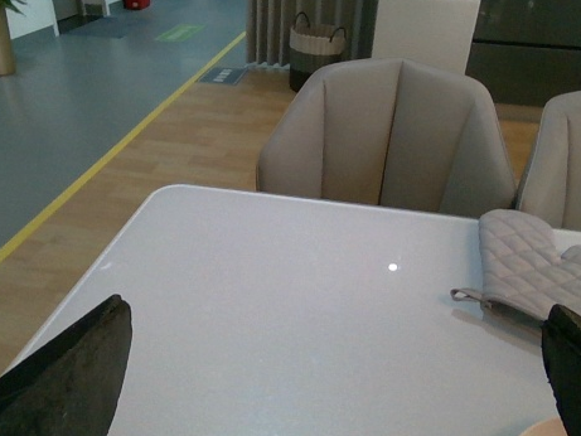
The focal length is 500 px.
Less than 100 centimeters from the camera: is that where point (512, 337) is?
Yes.

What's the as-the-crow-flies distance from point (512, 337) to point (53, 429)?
Approximately 58.3 centimeters.

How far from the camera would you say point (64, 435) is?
Approximately 7.7 centimeters.

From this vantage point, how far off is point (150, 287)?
Approximately 63.5 centimeters.

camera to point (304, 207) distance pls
Approximately 82.9 centimeters.

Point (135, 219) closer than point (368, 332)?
No.

